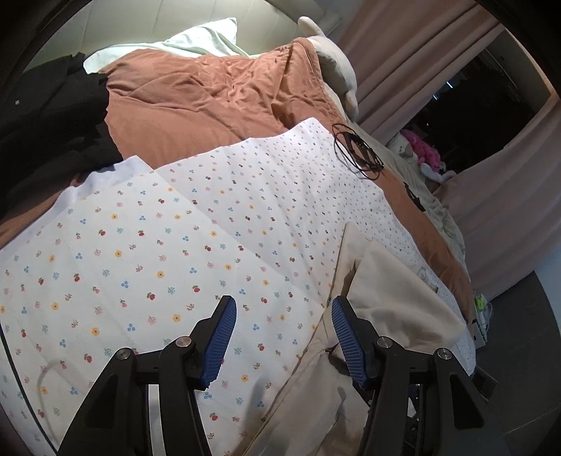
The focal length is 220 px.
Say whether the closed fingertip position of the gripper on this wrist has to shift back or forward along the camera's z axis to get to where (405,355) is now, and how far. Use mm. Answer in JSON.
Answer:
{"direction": "back", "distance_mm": 62}

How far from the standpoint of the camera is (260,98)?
0.552 metres

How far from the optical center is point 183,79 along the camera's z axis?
1.117 ft

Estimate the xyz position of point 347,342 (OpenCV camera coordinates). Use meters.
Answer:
(0.031, 0.047, 0.093)

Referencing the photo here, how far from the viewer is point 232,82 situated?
0.546 m

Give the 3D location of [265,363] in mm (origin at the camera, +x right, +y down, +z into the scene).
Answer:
(-17, 121, 197)

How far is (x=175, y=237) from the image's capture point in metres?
0.219

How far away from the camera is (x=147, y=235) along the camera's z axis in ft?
0.650

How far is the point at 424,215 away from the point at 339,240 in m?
0.552

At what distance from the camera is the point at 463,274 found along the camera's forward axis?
740mm

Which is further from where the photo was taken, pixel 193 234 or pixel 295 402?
pixel 193 234

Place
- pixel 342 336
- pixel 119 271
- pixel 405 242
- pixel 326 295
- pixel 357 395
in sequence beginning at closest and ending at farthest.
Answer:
1. pixel 342 336
2. pixel 119 271
3. pixel 357 395
4. pixel 326 295
5. pixel 405 242

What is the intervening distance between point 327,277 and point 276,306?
0.122 meters

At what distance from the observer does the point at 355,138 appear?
666mm

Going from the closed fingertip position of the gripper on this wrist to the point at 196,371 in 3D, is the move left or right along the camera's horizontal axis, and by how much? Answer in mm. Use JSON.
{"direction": "left", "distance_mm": 32}

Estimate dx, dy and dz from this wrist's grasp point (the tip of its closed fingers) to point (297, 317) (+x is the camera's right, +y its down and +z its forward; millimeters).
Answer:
(19, 57, 128)

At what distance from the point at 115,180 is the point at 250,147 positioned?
27.9cm

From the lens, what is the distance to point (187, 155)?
30.5 centimetres

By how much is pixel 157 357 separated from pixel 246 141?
430 mm

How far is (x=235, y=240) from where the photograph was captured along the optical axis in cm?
27.0

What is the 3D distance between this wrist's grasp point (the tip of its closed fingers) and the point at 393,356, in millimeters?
77

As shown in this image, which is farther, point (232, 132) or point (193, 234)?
point (232, 132)

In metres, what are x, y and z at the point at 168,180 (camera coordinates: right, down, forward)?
(-0.154, -0.087, 0.256)

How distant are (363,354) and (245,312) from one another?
0.159 metres

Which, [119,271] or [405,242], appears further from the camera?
[405,242]

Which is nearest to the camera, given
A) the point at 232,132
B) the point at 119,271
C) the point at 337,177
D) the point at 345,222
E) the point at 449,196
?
the point at 119,271

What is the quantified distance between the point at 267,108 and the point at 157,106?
0.351 m
